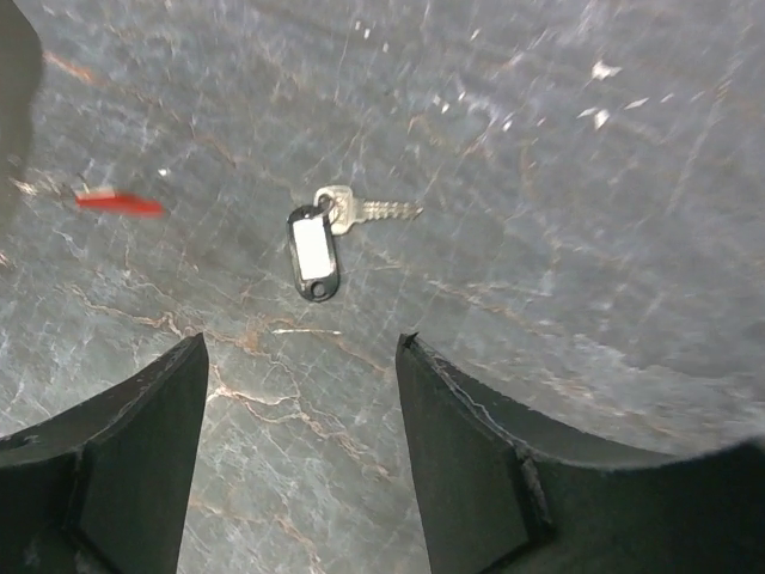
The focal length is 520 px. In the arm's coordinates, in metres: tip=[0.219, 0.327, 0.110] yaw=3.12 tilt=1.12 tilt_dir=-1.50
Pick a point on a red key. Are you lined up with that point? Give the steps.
Red key: pixel (120, 205)
Spot straight below the gripper: (341, 370)
Error right in the picture ≈ -0.120 m
Error up in the picture ≈ 0.090 m
Picture right, in the arm's axes = (cos(yaw), sin(yaw)) = (cos(3.12), sin(3.12)) = (-1.000, 0.022)
Picture up, in the arm's axes = (-sin(yaw), cos(yaw)) = (-0.022, -1.000)
Move = error right × picture right + error up × picture up = -0.120 × (-1.000, 0.022) + 0.090 × (-0.022, -1.000) = (0.118, -0.093) m
New position = tip + move = (0.219, 0.327) + (0.118, -0.093) = (0.337, 0.234) m
Length of the move = √(0.118² + (-0.093)²) = 0.150 m
Lined up (within 0.02 m)? 0.150 ≥ 0.02, so no
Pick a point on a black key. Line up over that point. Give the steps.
Black key: pixel (313, 246)
Spot straight below the gripper: (341, 370)
Error right in the picture ≈ -0.012 m
Error up in the picture ≈ 0.060 m
Picture right, in the arm's axes = (cos(yaw), sin(yaw)) = (cos(3.12), sin(3.12)) = (-1.000, 0.022)
Picture up, in the arm's axes = (-sin(yaw), cos(yaw)) = (-0.022, -1.000)
Move = error right × picture right + error up × picture up = -0.012 × (-1.000, 0.022) + 0.060 × (-0.022, -1.000) = (0.011, -0.060) m
New position = tip + move = (0.219, 0.327) + (0.011, -0.060) = (0.230, 0.267) m
Length of the move = √(0.011² + (-0.060)²) = 0.061 m
Lined up already (within 0.02 m)? 0.061 ≥ 0.02, so no
